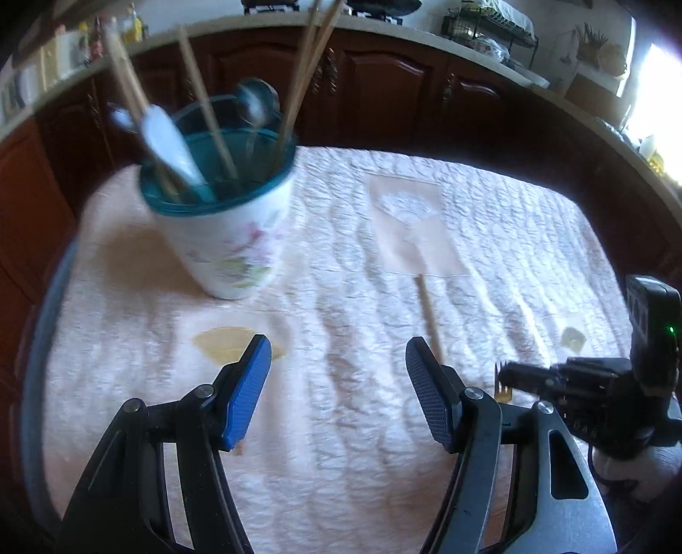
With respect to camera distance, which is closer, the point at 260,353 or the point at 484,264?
the point at 260,353

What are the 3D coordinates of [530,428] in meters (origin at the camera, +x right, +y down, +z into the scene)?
(0.062, 0.048, 0.057)

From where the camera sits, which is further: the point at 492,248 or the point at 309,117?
the point at 309,117

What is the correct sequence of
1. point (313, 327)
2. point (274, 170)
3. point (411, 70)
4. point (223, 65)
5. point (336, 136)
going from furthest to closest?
1. point (336, 136)
2. point (411, 70)
3. point (223, 65)
4. point (313, 327)
5. point (274, 170)

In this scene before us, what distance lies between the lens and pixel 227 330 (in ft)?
0.66

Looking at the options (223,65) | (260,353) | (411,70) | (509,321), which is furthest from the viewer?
(411,70)

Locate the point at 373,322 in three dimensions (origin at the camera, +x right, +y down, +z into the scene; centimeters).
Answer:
(3.1, 3.7, 22.4)

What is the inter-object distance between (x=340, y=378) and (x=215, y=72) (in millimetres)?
855

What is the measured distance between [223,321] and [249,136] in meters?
0.16

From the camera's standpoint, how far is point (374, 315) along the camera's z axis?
0.747 ft

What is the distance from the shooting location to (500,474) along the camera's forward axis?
0.14 m

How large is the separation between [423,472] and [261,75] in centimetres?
91.5

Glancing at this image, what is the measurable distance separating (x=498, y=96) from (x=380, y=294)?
100.7 centimetres

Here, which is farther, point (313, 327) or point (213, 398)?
point (313, 327)

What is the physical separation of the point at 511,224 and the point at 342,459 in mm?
371

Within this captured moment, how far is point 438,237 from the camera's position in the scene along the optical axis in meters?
0.29

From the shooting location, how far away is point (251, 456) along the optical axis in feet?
0.48

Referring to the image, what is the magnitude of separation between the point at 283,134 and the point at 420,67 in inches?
31.14

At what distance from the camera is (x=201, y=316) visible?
0.20m

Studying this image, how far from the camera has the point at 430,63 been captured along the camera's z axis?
1.949 feet

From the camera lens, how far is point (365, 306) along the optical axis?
0.763 ft

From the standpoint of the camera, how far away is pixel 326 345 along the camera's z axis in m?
0.21

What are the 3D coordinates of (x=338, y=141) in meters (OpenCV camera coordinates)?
(0.004, -0.475, 0.824)
